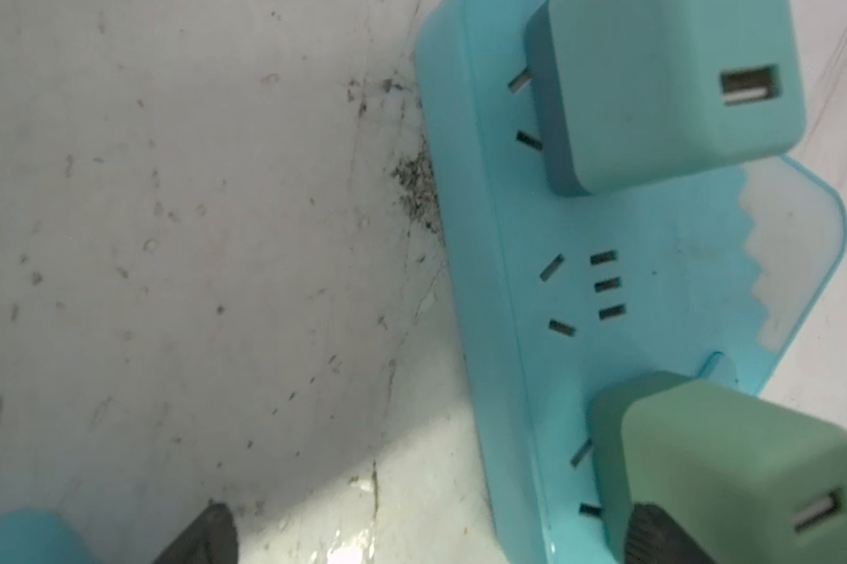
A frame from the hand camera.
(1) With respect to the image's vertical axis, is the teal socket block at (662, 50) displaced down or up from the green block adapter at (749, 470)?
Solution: Up
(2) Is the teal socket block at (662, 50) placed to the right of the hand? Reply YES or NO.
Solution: YES
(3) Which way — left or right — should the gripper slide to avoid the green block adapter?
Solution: Left
